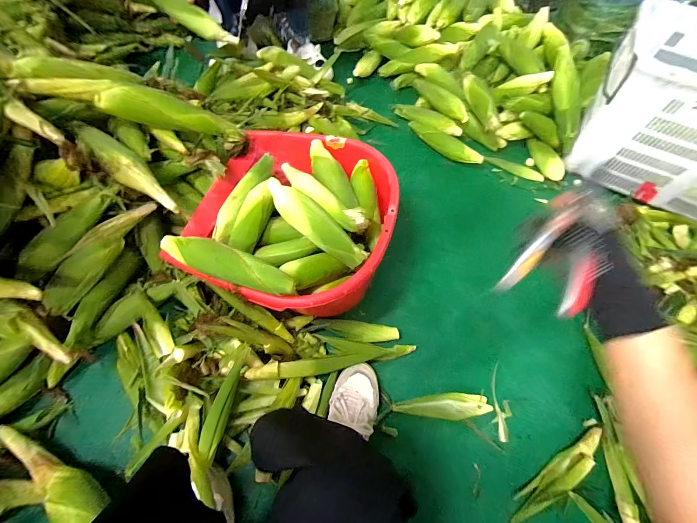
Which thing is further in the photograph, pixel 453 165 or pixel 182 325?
pixel 453 165

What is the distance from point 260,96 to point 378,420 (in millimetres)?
930

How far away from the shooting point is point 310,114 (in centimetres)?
95.9

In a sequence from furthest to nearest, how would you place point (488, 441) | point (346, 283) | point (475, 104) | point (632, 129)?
point (475, 104) → point (632, 129) → point (488, 441) → point (346, 283)

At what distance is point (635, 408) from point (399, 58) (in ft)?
4.085

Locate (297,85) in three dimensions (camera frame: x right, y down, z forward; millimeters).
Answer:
(-165, -570, 981)

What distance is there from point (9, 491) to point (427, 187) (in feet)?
3.927

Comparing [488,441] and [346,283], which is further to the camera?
[488,441]

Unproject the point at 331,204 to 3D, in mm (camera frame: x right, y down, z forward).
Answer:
(-36, -121, 636)

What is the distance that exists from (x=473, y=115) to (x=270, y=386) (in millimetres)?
1028

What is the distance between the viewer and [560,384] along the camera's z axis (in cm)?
69.3

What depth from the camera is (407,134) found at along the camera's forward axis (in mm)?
1070

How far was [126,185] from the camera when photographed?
0.605 m

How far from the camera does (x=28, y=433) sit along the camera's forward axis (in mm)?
616

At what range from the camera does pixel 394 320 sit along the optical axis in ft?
2.561

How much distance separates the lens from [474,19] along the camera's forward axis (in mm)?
1054

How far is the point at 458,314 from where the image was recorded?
0.780 metres

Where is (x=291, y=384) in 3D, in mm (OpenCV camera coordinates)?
(-119, 260, 636)

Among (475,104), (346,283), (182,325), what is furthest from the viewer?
(475,104)

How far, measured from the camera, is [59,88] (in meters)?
0.581

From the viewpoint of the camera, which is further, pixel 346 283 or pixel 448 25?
pixel 448 25

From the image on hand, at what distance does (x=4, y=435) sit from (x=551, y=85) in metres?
1.624

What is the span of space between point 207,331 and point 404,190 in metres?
0.696
